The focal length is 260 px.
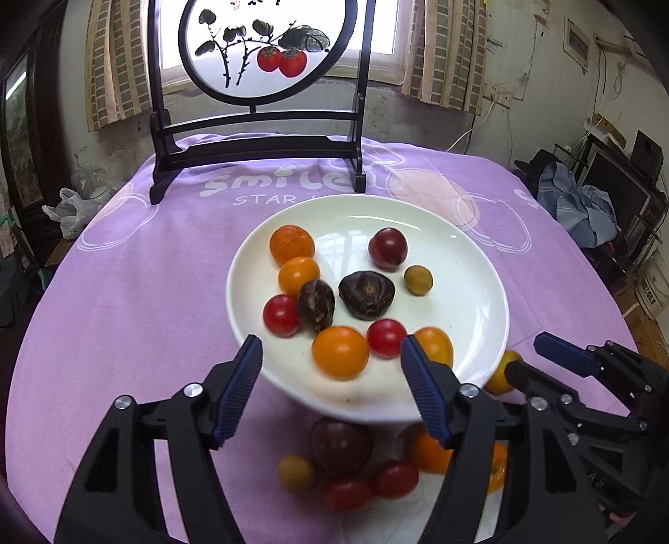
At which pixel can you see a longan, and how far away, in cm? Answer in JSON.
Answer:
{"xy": [296, 473], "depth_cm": 11.9}

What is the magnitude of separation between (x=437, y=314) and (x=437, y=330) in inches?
2.32

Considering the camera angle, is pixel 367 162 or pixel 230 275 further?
pixel 367 162

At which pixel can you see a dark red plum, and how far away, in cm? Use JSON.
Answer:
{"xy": [388, 248], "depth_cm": 23.6}

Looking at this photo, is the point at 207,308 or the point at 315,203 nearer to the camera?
the point at 207,308

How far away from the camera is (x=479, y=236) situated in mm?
317

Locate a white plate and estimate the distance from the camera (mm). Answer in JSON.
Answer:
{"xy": [460, 260], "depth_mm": 259}

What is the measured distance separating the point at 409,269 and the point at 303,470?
0.183m

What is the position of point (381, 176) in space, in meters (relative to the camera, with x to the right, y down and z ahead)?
(0.085, -0.169, 0.410)

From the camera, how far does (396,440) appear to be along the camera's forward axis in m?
0.151

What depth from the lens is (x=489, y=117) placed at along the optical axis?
33.36 inches

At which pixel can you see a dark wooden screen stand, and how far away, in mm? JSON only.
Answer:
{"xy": [259, 155], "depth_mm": 387}

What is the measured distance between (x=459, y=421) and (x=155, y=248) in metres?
0.325

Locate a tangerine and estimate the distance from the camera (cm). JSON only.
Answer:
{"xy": [292, 245], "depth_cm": 23.0}

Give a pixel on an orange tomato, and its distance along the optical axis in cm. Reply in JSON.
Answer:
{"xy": [340, 352], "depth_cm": 15.9}

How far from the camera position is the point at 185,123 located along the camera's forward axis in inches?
12.63

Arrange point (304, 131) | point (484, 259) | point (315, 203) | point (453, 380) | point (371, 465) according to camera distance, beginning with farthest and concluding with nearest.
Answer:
point (304, 131), point (315, 203), point (484, 259), point (371, 465), point (453, 380)

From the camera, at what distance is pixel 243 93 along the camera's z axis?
31.2cm

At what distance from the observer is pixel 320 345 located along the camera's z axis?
164mm

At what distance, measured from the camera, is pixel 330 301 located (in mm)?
189

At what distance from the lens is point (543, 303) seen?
0.793 ft

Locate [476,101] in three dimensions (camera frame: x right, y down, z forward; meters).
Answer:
(0.548, -0.653, 0.689)

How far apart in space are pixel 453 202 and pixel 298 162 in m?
0.272
